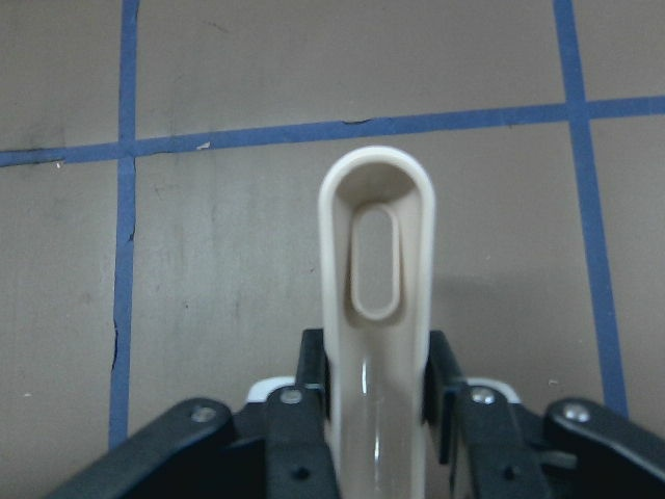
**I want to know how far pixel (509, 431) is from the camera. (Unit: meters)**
roughly 0.094 meters

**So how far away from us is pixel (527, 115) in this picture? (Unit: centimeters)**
roughly 24.7 centimeters

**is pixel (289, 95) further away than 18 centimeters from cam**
yes

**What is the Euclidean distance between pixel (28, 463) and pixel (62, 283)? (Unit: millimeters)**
roughly 94 millimeters

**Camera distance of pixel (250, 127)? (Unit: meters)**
roughly 0.264 meters

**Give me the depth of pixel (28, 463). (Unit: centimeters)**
roughly 24.9 centimeters

